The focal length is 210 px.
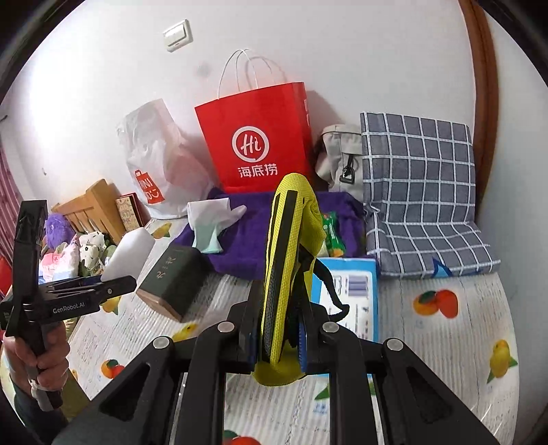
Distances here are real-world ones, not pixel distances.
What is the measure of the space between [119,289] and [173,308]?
0.434 ft

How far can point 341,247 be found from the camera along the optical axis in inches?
13.60

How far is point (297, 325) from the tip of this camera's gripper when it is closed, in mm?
42

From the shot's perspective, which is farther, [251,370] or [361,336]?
[361,336]

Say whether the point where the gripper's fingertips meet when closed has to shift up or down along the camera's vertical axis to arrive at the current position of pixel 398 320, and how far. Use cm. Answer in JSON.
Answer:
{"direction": "down", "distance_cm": 8.6}

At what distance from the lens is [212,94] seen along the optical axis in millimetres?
469

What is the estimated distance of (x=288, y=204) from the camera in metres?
0.08

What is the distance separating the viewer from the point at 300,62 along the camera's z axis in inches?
14.92

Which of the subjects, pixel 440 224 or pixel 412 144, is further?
pixel 440 224

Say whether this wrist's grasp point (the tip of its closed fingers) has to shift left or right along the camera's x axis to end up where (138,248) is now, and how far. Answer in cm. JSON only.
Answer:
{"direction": "left", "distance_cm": 16.8}

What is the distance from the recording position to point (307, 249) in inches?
4.25

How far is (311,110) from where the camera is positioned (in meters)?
0.46

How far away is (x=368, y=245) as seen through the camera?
329 mm

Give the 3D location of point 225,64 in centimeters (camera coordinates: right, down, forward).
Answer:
(-13.4, -43.4, 40.5)

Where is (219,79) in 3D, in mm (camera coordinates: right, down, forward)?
(-155, -405, 438)

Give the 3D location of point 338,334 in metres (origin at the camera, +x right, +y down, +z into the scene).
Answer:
(0.023, 0.038, 0.070)

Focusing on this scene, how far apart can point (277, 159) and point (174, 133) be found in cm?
26.3

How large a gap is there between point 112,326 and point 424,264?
59.1cm

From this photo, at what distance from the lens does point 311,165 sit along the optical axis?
45.9 centimetres

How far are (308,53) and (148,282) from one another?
58.1cm

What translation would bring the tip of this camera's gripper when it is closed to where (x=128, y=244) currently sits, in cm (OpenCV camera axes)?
(-18.5, -2.1, 8.4)

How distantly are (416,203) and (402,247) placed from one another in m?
0.10

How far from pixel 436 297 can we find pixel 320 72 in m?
0.52

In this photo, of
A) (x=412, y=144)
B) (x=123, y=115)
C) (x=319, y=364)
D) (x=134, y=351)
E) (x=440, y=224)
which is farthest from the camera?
(x=123, y=115)

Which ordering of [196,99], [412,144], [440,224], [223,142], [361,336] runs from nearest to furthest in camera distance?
1. [361,336]
2. [412,144]
3. [440,224]
4. [223,142]
5. [196,99]

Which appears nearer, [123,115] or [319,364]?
[319,364]

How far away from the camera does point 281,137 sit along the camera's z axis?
0.40 meters
